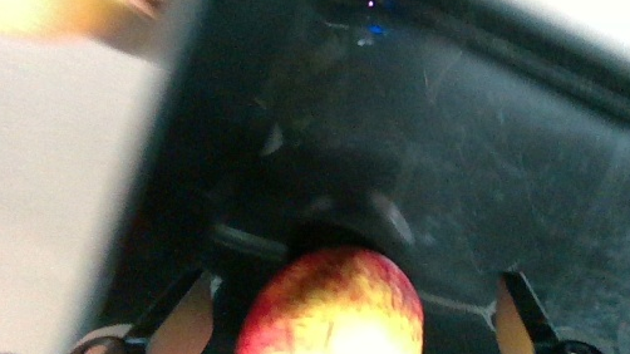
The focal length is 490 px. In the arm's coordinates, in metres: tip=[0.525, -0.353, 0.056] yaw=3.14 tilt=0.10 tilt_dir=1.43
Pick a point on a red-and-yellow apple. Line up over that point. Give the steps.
Red-and-yellow apple: pixel (330, 335)
Spot straight below the gripper: (356, 274)
Gap right in the image: about -0.008 m
Gap up in the image: about -0.012 m
Image right, in the arm's axes = (cos(yaw), sin(yaw)) = (cos(3.14), sin(3.14)) = (-1.000, 0.002)
Image up, in the arm's axes = (-sin(yaw), cos(yaw)) = (-0.002, -1.000)
Move = gap right * image right + gap up * image up = -0.008 * (-1.000, 0.002) + (-0.012) * (-0.002, -1.000) = (0.008, 0.012) m
Goal = tip + move = (0.525, -0.353) + (0.008, 0.012) = (0.533, -0.341) m
Length of the move = sqrt(0.008^2 + 0.012^2) = 0.014 m
Already lined up (within 0.02 m)? 0.014 < 0.02, so yes
